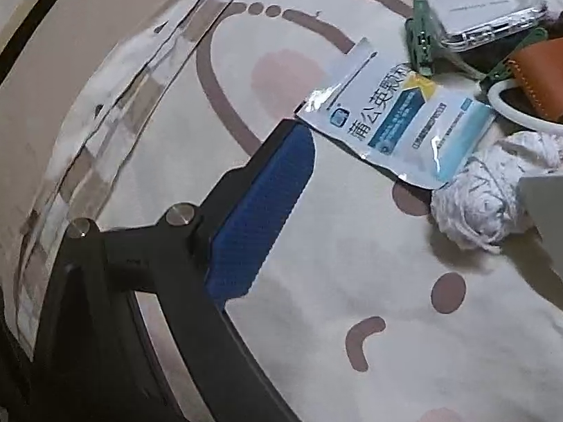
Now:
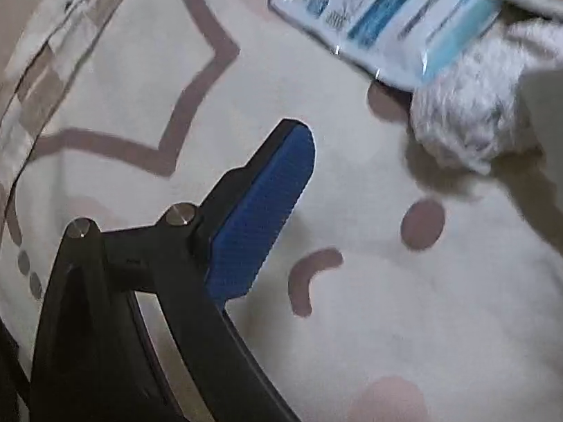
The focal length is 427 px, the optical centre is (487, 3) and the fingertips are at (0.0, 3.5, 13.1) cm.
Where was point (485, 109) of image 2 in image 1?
[494, 207]
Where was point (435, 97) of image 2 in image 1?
[454, 199]
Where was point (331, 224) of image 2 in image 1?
[373, 298]
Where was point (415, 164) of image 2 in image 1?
[438, 247]
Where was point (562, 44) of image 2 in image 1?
[550, 147]
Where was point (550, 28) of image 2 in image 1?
[539, 136]
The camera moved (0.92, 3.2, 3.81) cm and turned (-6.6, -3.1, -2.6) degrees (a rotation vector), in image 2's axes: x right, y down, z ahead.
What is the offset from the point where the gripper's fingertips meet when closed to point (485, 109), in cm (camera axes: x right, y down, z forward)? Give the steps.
In image 1: (494, 207)
Lens distortion: too large to triangulate
Depth by eye ≈ 13.9 cm
Right of the camera = (x − centre x) × depth / focal length = (485 − 487) × 13.9 / 427 = -0.1 cm
Down from the camera = (y − centre y) × depth / focal length = (109 − 3) × 13.9 / 427 = 3.5 cm
From the fingertips = (right, down, depth) − fingertips = (-0.1, 3.5, 13.9) − (0.0, 3.5, 13.1) = (-0.1, 0.0, 0.8) cm
Is that point where the fingertips would close? maybe
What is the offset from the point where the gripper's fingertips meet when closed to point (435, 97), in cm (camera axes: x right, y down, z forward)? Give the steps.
In image 1: (454, 199)
Lens distortion: too large to triangulate
Depth by eye ≈ 14.2 cm
Right of the camera = (x − centre x) × depth / focal length = (435 − 487) × 14.2 / 427 = -1.7 cm
Down from the camera = (y − centre y) × depth / focal length = (97 − 3) × 14.2 / 427 = 3.1 cm
From the fingertips = (right, down, depth) − fingertips = (-1.7, 3.1, 14.2) − (0.0, 3.5, 13.1) = (-1.7, -0.4, 1.1) cm
Is that point where the fingertips would close? maybe
